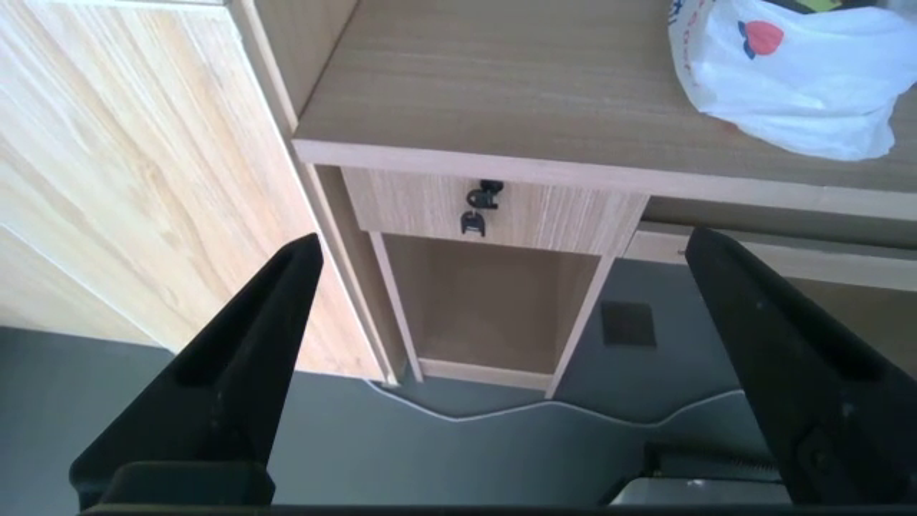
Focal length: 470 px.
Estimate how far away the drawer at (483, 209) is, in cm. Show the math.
True size: about 27.5 cm
Edge pixels: (351, 196), (618, 224)
Apparent size = sqrt((618 - 351)^2 + (224 - 196)^2) = 268 px
Depth = focal length * true size / apparent size = 470 * 27.5 / 268 = 48.2 cm
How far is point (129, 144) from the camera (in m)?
0.459
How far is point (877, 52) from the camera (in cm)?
31.3
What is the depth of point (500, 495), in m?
0.899
